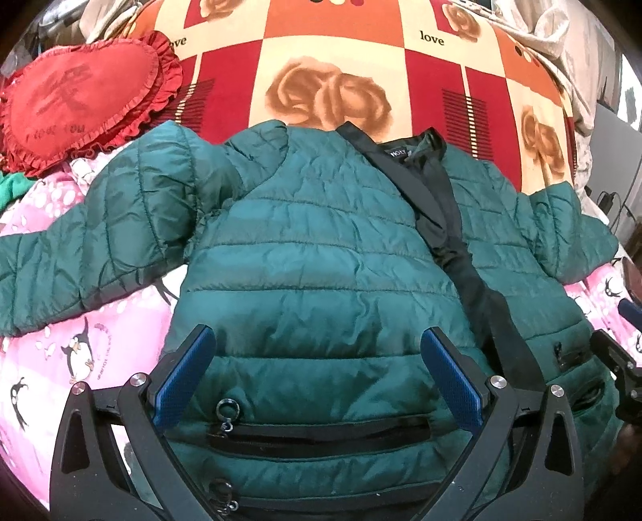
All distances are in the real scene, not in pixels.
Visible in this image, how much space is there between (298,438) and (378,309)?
0.091m

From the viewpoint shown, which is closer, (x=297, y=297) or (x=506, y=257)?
(x=297, y=297)

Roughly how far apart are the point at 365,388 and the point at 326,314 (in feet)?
0.163

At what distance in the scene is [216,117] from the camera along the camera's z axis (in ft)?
1.097

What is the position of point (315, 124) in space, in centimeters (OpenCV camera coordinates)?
(-0.3, -21.8, 34.8)

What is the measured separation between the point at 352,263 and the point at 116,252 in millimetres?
186

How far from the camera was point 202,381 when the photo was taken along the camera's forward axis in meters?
0.108

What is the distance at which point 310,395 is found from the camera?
0.112m

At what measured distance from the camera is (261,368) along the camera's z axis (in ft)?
0.388

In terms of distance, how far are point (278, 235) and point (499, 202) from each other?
33.5 centimetres

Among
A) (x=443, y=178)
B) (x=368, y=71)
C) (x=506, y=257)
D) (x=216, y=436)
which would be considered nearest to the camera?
(x=216, y=436)

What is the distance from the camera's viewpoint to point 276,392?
11.0 centimetres

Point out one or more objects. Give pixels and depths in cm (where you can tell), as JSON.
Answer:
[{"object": "pink sheet", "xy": [100, 341]}, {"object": "green jacket", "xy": [313, 273], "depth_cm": 16.7}]

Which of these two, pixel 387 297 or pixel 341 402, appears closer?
pixel 341 402

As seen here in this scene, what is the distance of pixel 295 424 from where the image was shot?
0.101 metres

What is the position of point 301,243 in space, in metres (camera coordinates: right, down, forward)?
(-0.012, -0.015, 0.190)

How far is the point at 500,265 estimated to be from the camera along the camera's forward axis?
0.224 meters

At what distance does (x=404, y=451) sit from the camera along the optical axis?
90 mm
